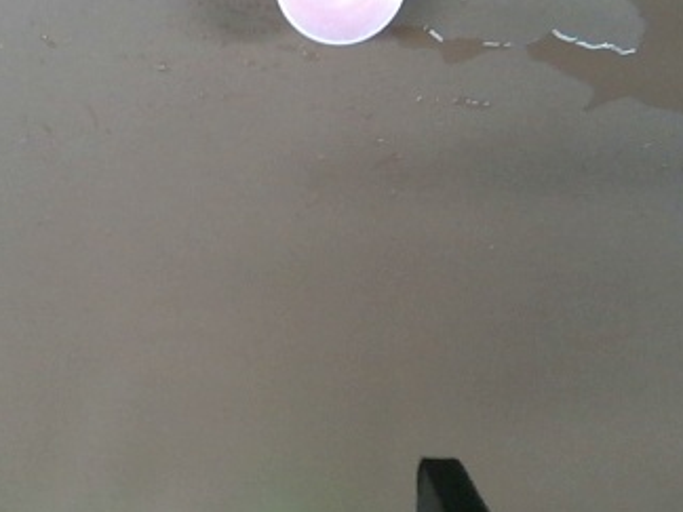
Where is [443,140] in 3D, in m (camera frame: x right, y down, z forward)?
(0.071, -0.084, 0.594)

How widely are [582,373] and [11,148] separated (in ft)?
1.555

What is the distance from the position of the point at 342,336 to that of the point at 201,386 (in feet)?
0.396

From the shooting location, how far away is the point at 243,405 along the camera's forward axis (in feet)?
2.191

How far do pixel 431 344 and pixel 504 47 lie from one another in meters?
0.234

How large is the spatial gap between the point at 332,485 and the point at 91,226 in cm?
30.0

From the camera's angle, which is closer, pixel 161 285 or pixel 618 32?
pixel 618 32

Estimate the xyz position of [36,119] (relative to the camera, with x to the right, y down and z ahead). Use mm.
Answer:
(-217, -97, 556)

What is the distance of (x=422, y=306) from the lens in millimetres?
646

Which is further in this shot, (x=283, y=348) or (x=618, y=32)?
(x=283, y=348)

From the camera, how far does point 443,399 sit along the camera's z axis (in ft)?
2.237

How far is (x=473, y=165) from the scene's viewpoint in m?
0.604

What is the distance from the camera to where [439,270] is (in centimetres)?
63.6

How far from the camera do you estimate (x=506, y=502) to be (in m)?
0.729

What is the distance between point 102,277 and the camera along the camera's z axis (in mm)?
610

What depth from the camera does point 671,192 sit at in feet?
2.063

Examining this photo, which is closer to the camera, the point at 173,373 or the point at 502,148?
the point at 502,148

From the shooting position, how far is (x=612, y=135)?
0.606m

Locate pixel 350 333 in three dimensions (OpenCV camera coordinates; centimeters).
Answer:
(0.5, 6.0, 65.0)

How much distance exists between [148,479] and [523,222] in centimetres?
37.0

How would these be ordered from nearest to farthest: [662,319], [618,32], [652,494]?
[618,32] < [662,319] < [652,494]

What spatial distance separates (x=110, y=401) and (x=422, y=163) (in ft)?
1.023

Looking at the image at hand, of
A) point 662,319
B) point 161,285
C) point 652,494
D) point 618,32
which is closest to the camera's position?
point 618,32
